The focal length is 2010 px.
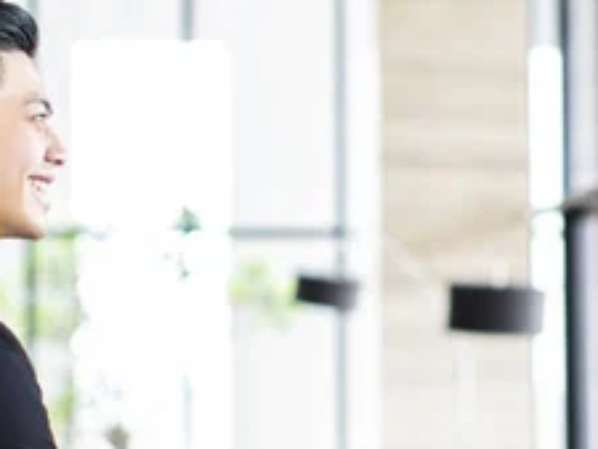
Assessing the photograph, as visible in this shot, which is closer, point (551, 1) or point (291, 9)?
point (551, 1)

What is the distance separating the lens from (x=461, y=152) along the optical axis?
1216cm

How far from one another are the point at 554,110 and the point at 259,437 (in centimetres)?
547

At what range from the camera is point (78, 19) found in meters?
16.6

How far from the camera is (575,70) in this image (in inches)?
451

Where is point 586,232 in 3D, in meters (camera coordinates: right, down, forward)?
(1.64, 0.04, 11.45)

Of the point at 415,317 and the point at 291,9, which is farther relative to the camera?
the point at 291,9

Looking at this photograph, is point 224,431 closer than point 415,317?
No

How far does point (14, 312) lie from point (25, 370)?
13.9 metres

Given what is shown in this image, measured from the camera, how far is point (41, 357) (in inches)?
648

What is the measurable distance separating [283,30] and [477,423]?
556 cm

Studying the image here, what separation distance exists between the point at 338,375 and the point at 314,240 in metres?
1.12

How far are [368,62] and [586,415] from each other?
305cm

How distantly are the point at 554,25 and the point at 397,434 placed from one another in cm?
263

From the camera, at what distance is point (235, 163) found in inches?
658

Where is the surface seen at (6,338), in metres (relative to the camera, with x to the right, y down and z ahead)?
(-0.36, 0.14, 2.56)

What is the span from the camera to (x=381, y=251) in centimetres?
1235

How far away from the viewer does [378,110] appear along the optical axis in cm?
1229

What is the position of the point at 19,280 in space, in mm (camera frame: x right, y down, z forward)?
(-2221, 448, 16376)

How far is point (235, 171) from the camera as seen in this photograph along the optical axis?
16.7 metres

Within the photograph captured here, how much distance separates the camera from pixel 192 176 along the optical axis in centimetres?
1664
